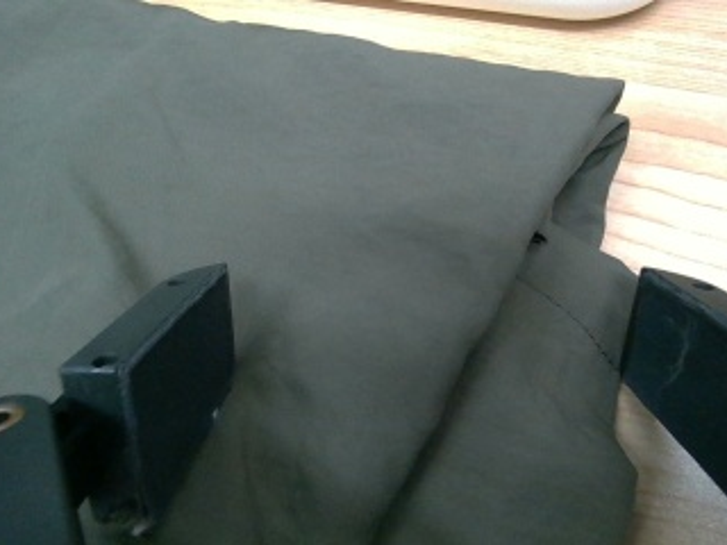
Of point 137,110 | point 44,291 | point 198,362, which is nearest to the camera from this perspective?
point 198,362

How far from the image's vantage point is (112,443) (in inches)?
2.47

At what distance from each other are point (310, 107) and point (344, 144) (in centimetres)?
2.4

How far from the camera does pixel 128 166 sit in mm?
112

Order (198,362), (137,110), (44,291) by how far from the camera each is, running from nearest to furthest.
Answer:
(198,362) < (44,291) < (137,110)

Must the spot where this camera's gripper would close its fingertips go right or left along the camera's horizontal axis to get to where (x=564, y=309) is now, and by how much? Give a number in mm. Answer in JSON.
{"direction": "right", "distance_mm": 23}

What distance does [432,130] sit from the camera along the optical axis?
100mm

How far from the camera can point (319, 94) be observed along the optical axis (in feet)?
0.405

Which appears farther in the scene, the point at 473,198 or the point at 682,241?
the point at 682,241

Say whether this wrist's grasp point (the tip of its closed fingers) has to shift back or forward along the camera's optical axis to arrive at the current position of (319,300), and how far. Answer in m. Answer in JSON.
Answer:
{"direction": "back", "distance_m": 0.024}

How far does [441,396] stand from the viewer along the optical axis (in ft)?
0.257

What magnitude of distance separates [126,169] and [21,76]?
2.38 inches

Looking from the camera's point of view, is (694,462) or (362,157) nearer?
(694,462)

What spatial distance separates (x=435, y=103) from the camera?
0.337 feet

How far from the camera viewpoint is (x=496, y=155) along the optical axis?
0.094m

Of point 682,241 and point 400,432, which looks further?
point 682,241

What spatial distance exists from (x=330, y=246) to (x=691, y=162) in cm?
9.9

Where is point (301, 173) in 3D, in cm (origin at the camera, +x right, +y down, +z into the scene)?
(-1.3, -2.0, 10.2)

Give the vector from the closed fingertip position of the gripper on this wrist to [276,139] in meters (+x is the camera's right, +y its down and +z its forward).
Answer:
(-0.033, -0.038, 0.007)

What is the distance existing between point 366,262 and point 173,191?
0.047 m

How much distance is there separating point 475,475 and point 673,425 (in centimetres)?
3.1

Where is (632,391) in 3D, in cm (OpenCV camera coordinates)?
(4.6, 2.0, 8.3)

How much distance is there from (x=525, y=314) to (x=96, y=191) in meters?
0.093

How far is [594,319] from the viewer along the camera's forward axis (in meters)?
0.086

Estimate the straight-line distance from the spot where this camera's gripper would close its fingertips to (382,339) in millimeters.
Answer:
32

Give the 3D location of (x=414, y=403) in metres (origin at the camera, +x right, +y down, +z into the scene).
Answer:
(0.008, 0.021, 0.078)

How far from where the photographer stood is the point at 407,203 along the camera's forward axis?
0.303ft
